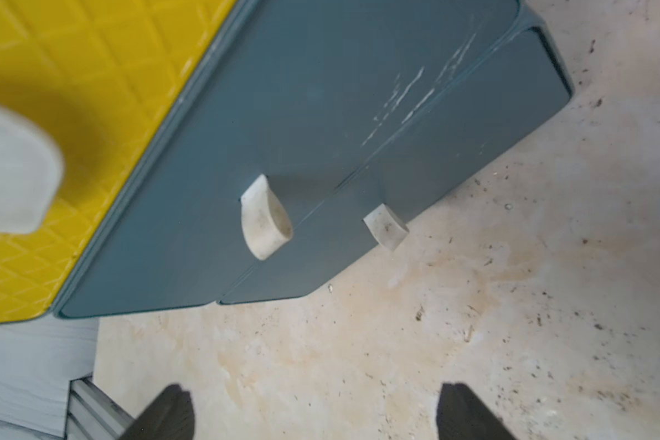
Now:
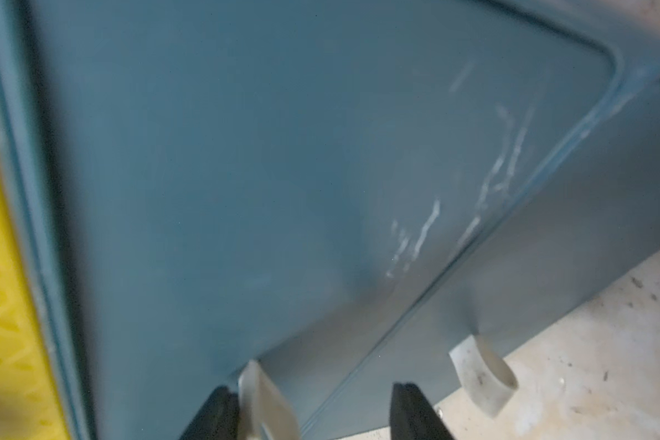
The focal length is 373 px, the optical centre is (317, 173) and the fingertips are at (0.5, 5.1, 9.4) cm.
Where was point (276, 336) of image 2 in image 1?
[281, 168]
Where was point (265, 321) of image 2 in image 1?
[286, 148]
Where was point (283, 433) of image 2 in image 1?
[282, 225]
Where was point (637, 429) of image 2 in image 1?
[463, 268]
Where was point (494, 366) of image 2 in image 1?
[397, 220]
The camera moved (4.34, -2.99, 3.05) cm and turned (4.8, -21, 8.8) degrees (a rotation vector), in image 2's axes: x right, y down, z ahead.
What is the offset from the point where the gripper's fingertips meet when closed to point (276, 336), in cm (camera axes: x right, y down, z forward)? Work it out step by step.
Match in image 1: (281, 168)
Lens distortion: small
Without the rotation = (281, 168) rotated by (-4.8, 21, -8.8) degrees = (422, 195)
Disparity in x = 422 - 276 = 146 px
Pixels from centre = 422 - 317 = 105 px
Depth = (focal length * move right - pixels from centre * move ahead) / disparity = (373 * 4.34 - 105 * 3.05) / 146 = (1618.82 - 320.25) / 146 = 1298.57 / 146 = 8.9 cm
Right of the camera: about -1.0 cm
Down from the camera: about 3.6 cm
Offset = (right, down, depth) - fingertips = (-1.0, 3.6, 8.9) - (0.5, 5.1, 9.4) = (-1.5, -1.5, -0.5) cm
Would the fingertips close on that exact spot? maybe
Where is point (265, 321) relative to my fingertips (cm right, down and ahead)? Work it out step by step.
Match in image 1: (286, 148)
Lens distortion: small
Without the rotation = (286, 148) rotated by (-4.8, 21, -8.8) degrees = (424, 174)
Disparity in x = 424 - 265 = 159 px
Pixels from centre = 424 - 317 = 107 px
Depth = (focal length * move right - pixels from centre * move ahead) / disparity = (373 * 4.34 - 107 * 3.05) / 159 = (1618.82 - 326.35) / 159 = 1292.47 / 159 = 8.1 cm
Right of the camera: about -1.1 cm
Down from the camera: about 3.0 cm
Offset = (right, down, depth) - fingertips = (-1.1, 3.0, 8.1) - (0.5, 5.1, 9.4) = (-1.6, -2.1, -1.3) cm
Would the fingertips close on that exact spot? no
